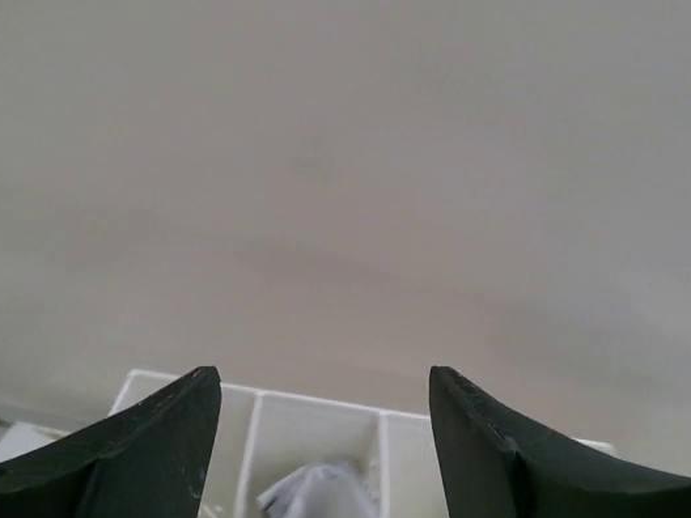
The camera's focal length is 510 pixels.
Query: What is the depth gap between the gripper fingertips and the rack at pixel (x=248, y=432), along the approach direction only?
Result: Around 6.8 cm to go.
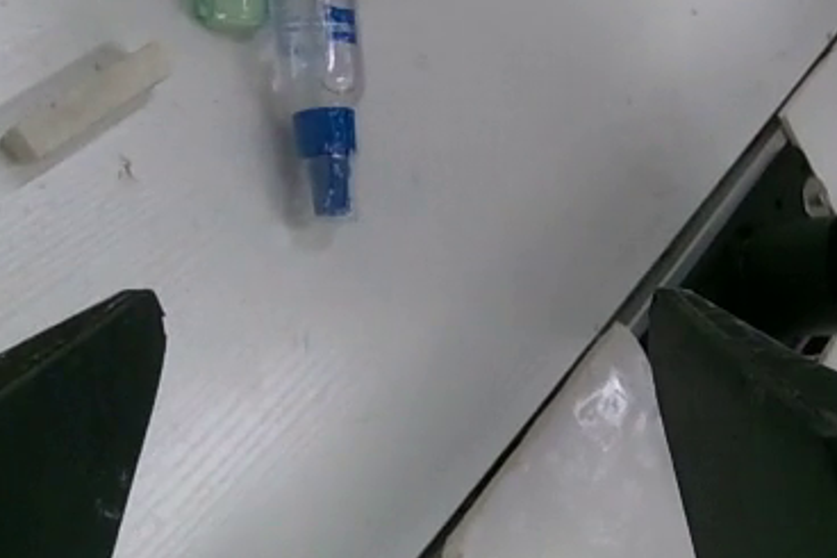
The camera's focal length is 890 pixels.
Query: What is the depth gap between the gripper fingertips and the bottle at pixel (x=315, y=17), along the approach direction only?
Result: Around 17.3 cm to go.
